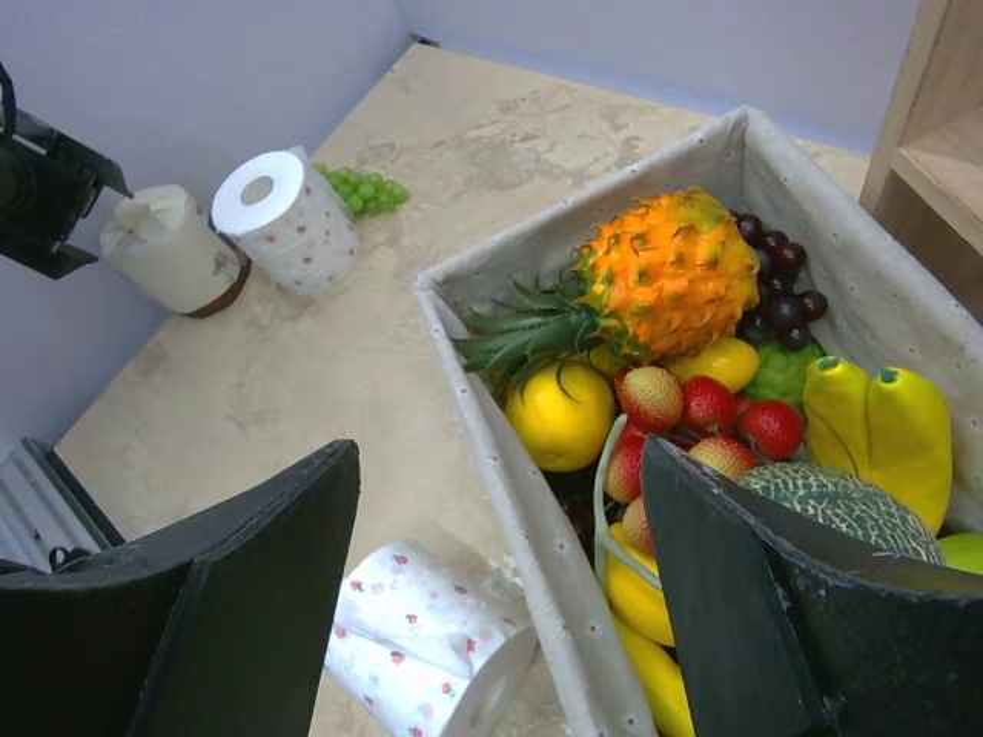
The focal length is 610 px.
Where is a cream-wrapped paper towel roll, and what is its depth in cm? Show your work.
Position in the image: (274, 206)
Edge pixels: (241, 165), (332, 284)
Size in the image = √((332 - 241)² + (284 - 165)²) = 150 px
Real size ≈ 15.4 cm
Depth = focal length · real size / size in the image = 610 · 15.4 / 150 = 62.6 cm
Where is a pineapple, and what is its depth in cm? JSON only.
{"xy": [664, 283], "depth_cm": 33.7}
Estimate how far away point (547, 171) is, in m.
0.657
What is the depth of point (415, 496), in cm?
53.6
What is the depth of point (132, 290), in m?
0.737
